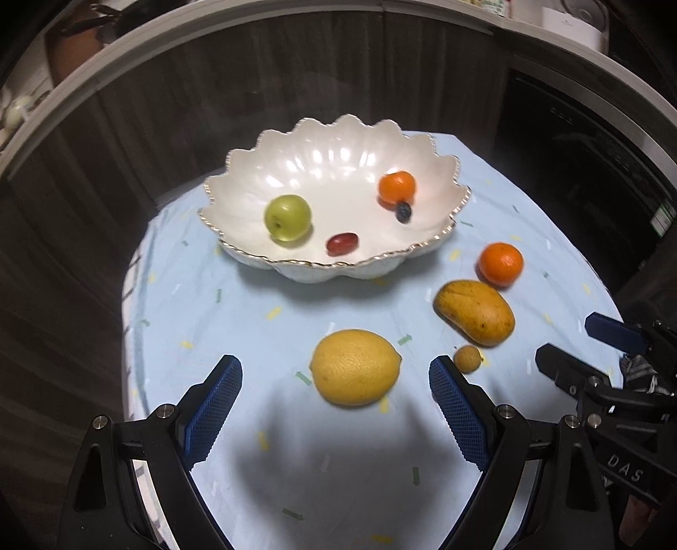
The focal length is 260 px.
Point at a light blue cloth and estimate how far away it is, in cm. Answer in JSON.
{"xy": [285, 449], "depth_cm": 16.5}
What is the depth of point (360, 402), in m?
0.159
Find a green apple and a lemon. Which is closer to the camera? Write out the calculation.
Green apple: at (287, 213), depth ≈ 24.2 cm
Lemon: at (353, 365), depth ≈ 15.4 cm
Compare the depths: 15.4 < 24.2
Answer: lemon
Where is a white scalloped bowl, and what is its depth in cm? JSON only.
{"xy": [334, 165], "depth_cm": 34.2}
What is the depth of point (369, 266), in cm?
18.2
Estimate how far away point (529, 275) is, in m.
0.230
